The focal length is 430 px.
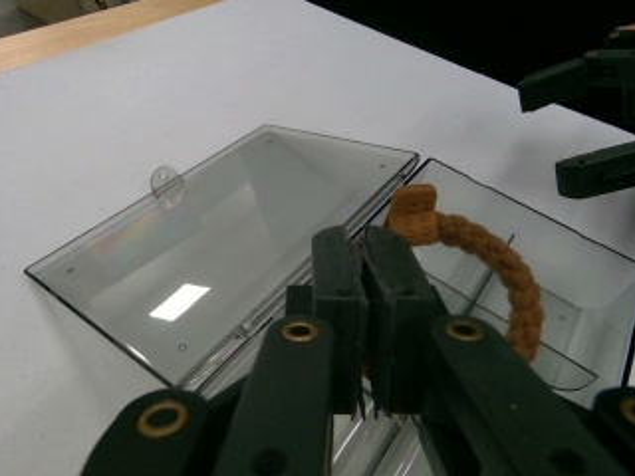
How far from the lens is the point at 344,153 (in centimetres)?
31.2

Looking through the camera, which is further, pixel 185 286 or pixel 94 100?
pixel 94 100

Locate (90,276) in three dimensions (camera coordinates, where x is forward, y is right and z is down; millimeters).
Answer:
(216, -116, 20)

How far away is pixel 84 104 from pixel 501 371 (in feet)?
1.113

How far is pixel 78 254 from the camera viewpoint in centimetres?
22.4

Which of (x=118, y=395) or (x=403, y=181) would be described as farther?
(x=403, y=181)

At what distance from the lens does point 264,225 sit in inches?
10.04

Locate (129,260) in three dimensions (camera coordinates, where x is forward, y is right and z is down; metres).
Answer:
(0.226, -0.099, 0.012)

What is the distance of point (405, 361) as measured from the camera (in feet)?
0.251

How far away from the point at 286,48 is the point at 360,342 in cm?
38.9

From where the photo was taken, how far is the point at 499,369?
0.200 feet

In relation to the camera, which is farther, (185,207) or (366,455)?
(185,207)

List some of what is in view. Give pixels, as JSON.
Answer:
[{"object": "tan braided rope ring", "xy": [518, 280]}]

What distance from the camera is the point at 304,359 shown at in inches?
2.50

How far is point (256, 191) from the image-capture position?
0.274 m

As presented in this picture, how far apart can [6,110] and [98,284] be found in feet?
0.574

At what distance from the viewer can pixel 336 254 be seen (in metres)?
0.092
